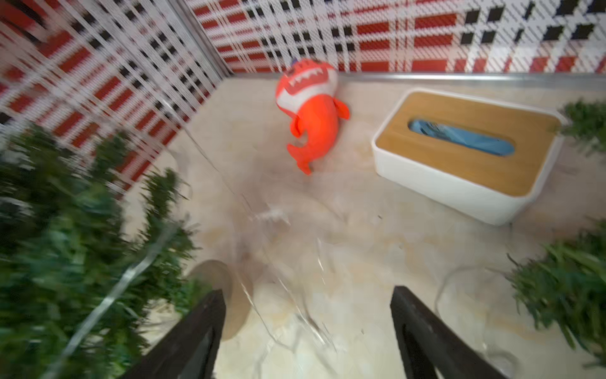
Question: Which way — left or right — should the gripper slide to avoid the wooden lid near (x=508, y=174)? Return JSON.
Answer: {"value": "left"}

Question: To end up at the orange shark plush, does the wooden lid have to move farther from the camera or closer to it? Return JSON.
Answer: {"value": "farther"}

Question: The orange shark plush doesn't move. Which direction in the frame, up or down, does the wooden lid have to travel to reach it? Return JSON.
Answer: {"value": "up"}

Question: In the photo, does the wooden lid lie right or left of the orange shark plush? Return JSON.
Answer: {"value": "right"}

